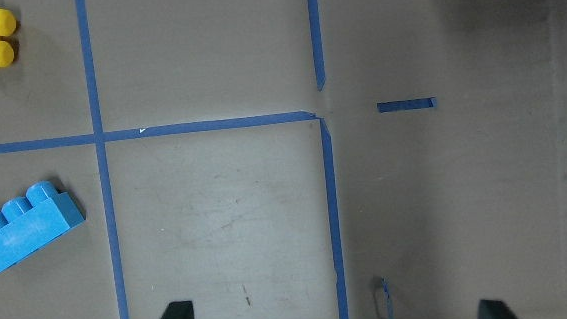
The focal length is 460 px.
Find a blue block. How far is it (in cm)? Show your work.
Location: (35, 219)
Endpoints: (10, 200), (41, 247)
Apparent size = √((41 − 10)² + (247 − 200)²) = 56 px
True size ≈ 6.0 cm
Distance = focal length × true size / apparent size = 460 × 6.0 / 56 = 49.3 cm
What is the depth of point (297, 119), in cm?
48.7
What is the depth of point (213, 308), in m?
0.51
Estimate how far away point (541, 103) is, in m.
0.48
